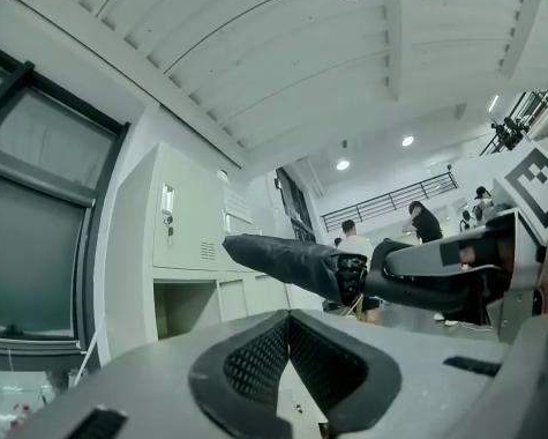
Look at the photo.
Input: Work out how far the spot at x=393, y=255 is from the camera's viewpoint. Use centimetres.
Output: 15.4 cm.
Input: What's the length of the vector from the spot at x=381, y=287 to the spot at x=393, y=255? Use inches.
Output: 1.4 in.
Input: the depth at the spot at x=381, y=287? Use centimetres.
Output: 15.7 cm.
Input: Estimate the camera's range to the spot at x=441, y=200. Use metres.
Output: 4.940 m.
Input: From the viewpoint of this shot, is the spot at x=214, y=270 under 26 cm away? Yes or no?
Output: No.
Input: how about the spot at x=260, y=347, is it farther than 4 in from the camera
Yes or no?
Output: No.
